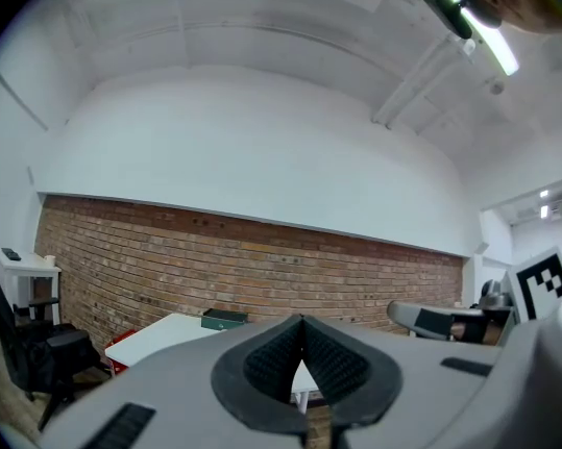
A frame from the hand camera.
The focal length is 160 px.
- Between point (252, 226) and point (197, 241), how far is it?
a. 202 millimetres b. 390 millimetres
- b. 390 millimetres
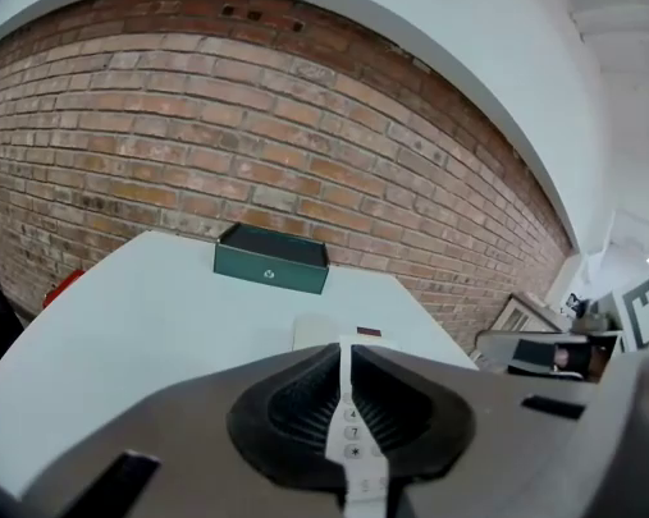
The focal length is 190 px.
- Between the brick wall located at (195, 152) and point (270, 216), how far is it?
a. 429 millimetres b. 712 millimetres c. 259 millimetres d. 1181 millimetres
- c. 259 millimetres
